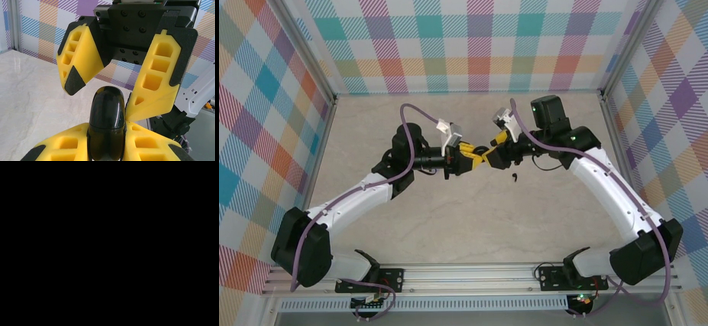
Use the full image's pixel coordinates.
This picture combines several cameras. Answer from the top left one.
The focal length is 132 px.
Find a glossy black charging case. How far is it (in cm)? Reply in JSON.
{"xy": [106, 124], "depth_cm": 6.5}
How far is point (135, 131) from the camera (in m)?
0.072
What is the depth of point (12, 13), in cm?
61.9
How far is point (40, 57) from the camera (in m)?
0.755
